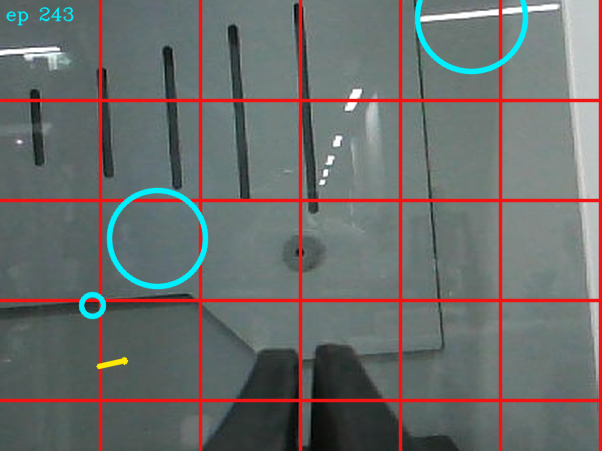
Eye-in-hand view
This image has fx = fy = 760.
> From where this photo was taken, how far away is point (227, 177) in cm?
111.3 cm
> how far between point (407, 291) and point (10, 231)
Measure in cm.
58.4 cm
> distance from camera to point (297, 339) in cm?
111.1 cm
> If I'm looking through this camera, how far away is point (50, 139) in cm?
110.7 cm
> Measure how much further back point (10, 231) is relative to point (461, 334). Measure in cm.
17.7 cm
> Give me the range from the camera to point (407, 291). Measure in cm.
111.7 cm
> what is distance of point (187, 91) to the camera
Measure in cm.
111.4 cm
